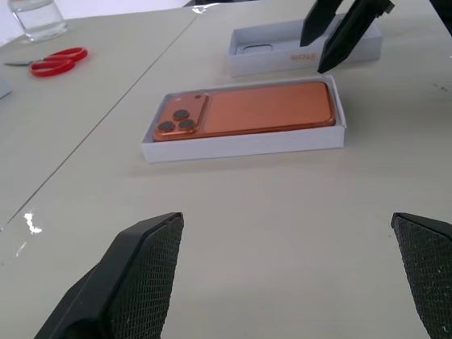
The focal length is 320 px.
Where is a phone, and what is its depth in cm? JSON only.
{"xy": [278, 108], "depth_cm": 28.1}
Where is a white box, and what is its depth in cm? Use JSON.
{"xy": [327, 137], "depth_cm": 25.9}
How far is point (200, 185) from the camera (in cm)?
25.8
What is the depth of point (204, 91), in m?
0.326
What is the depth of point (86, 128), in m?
0.348
